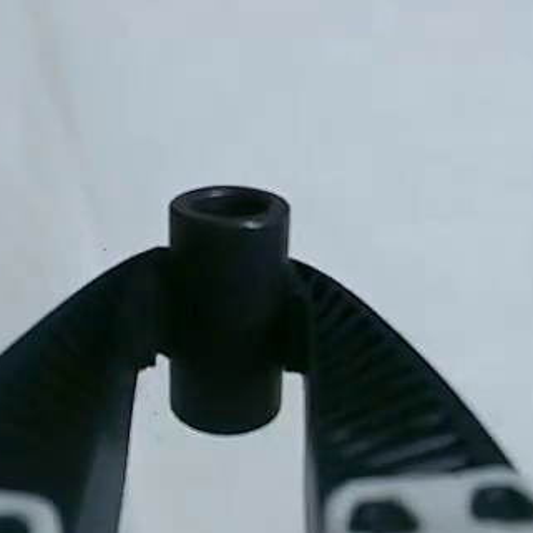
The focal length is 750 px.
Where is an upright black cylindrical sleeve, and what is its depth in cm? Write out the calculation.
Pixel: (226, 273)
Edges: (166, 305), (290, 315)
Size in the image = sqrt((290 - 166)**2 + (315 - 305)**2) = 124 px
True size ~ 2.1 cm
Depth = focal length * true size / size in the image = 750 * 2.1 / 124 = 12.7 cm
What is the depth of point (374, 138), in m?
0.313
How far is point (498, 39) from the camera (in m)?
0.353
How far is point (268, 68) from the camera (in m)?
0.316
